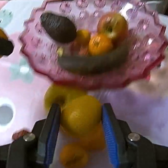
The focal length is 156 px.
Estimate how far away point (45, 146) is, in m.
0.069
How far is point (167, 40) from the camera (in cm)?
23.7
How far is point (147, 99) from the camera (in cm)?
25.5
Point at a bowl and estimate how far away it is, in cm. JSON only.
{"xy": [148, 34], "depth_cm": 28.3}
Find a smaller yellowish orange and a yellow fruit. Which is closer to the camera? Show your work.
Smaller yellowish orange: pixel (81, 116), depth ≈ 10.8 cm
Yellow fruit: pixel (56, 96), depth ≈ 21.0 cm
Compare the depths: 10.8 < 21.0
Answer: smaller yellowish orange
